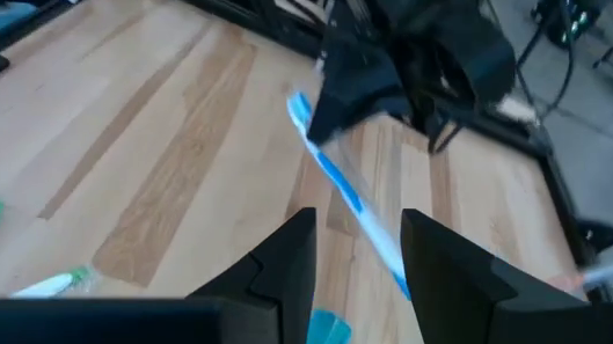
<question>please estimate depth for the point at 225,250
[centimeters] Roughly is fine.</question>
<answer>about 34 cm</answer>
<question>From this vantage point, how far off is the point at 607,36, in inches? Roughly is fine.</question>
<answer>about 167 in</answer>
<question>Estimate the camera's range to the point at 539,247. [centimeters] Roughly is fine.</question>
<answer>about 50 cm</answer>
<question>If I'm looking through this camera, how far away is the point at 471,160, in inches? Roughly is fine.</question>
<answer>about 22 in</answer>
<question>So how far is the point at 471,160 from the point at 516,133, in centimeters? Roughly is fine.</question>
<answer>about 14 cm</answer>
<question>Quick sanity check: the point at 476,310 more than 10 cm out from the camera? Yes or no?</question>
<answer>no</answer>
